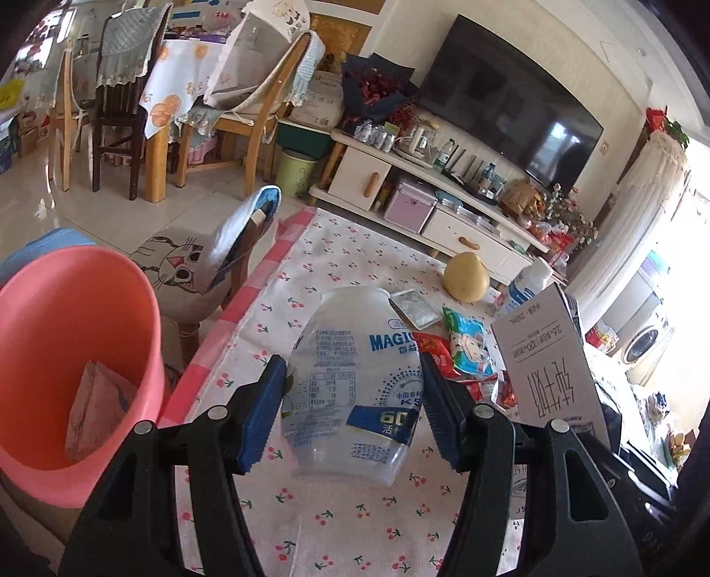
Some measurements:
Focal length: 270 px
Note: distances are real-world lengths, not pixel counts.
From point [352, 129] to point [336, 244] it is 108 cm.
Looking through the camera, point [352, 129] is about 120 cm away.
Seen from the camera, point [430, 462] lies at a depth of 21 cm.
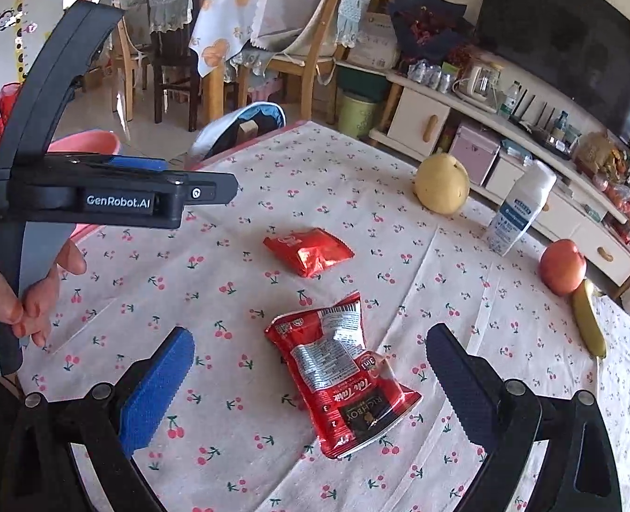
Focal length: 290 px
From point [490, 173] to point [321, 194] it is 119 cm.
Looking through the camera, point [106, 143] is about 32 cm away.
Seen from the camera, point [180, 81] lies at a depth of 141 cm.
